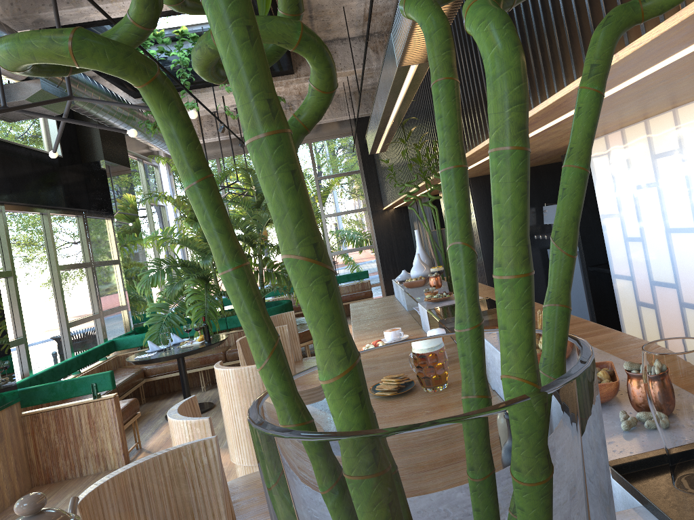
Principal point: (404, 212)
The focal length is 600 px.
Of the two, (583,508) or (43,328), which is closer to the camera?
(583,508)

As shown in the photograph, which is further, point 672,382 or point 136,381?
point 136,381

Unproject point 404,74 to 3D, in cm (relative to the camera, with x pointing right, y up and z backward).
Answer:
(0, 61, -267)

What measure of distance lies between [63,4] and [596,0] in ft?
15.9

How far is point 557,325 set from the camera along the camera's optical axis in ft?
1.19

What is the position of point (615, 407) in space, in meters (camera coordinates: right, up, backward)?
(0.44, -0.41, -1.26)

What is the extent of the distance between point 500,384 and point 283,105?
11908mm

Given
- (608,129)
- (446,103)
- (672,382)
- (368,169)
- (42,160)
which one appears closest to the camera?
(446,103)

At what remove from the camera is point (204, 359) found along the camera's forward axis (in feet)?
25.3

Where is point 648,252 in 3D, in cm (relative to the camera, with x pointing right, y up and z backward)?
(163, -27, -402)

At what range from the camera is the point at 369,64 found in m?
8.68

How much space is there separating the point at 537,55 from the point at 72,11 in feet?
14.4

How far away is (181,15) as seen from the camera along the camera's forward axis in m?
8.55

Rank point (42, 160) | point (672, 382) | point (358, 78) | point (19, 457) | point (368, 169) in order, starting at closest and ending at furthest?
point (672, 382) → point (19, 457) → point (42, 160) → point (358, 78) → point (368, 169)

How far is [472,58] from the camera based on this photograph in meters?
3.63

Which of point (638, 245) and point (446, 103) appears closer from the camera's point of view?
point (446, 103)

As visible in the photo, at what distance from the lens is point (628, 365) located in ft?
3.92

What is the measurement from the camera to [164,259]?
874 centimetres

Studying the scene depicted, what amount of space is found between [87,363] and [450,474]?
806 cm

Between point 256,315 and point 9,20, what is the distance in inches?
237

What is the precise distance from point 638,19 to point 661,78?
7.00 ft

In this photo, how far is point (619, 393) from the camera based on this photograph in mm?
1336

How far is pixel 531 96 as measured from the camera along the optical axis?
8.92 feet
